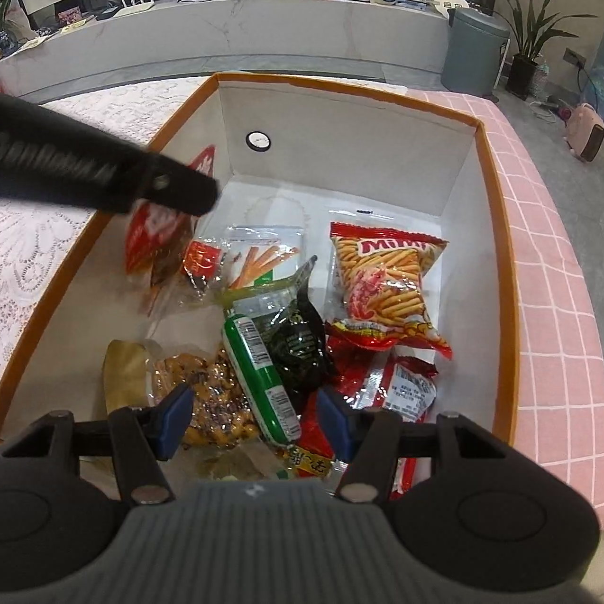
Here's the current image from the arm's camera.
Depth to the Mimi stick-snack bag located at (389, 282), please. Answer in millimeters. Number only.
195

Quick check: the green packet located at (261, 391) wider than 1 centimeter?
yes

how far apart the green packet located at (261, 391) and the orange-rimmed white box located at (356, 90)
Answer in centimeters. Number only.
22.0

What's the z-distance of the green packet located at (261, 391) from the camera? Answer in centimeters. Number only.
19.7

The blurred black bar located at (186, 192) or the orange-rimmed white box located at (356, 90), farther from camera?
orange-rimmed white box

